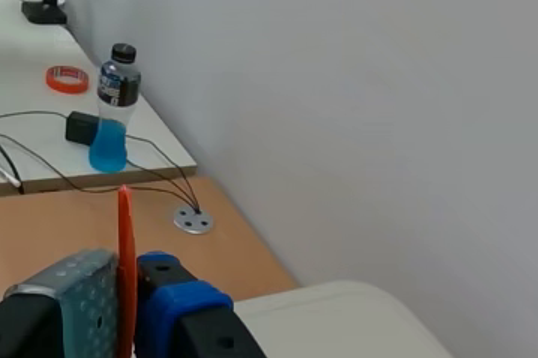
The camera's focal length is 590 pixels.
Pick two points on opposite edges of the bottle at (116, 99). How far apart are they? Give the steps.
Real span ≈ 22.8 cm
Edge pixels: (107, 172), (124, 44)
Span in the image = sqrt((124 - 107)^2 + (172 - 44)^2) = 129 px
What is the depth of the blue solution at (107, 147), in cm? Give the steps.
Real span ≈ 9.3 cm
Edge pixels: (107, 119), (107, 171)
Span in the image = 171 - 119 = 52 px
Distance = focal length * real span / span in the image = 590 * 9.3 / 52 = 105.5 cm
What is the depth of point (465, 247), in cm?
67.7
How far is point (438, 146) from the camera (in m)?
0.684
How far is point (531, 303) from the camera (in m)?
0.618
